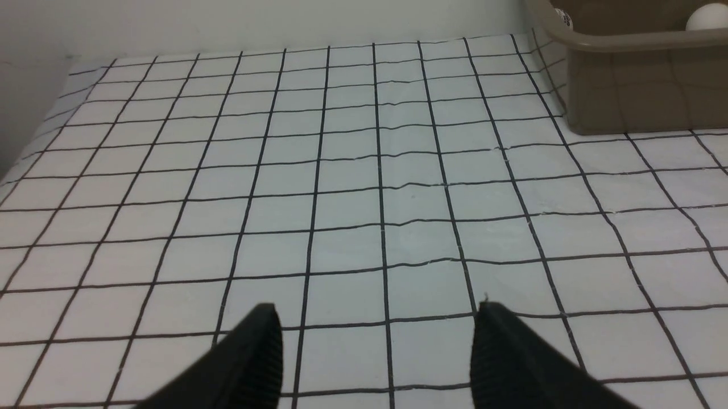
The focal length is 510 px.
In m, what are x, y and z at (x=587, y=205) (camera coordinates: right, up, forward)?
(0.145, 0.004, 0.337)

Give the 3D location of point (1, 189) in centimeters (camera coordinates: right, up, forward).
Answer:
(-27.6, 1.7, 39.0)

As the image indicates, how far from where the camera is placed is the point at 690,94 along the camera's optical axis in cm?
36.1

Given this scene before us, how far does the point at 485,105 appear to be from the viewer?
0.44 meters

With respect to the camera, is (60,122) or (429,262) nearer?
(429,262)

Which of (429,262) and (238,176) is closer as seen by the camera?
(429,262)

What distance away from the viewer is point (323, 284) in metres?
0.30

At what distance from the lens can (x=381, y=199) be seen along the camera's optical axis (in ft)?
1.17

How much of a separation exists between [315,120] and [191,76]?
0.16 metres

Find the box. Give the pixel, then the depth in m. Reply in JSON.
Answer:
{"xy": [625, 86], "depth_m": 0.354}

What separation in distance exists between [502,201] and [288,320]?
6.40 inches

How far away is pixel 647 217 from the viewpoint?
0.33 m

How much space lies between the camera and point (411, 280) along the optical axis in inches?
11.76

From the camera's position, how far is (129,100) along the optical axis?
1.582 feet

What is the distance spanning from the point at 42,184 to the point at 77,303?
137 millimetres

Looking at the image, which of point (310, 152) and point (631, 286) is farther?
point (310, 152)

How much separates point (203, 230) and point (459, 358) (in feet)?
0.61

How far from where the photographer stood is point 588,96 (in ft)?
1.19
